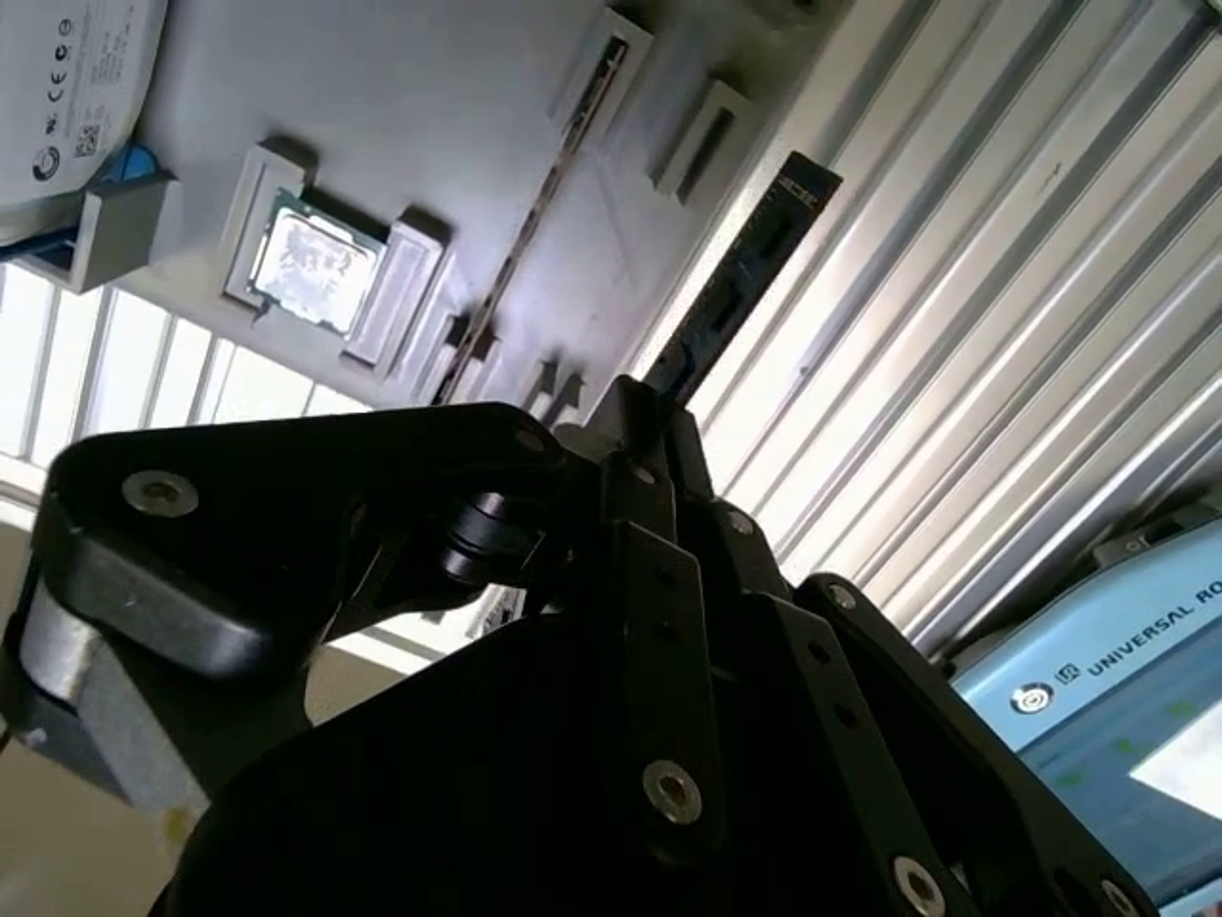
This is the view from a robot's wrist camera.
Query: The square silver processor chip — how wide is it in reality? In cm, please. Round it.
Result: 4 centimetres
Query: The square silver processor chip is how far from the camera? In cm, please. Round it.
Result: 25 centimetres
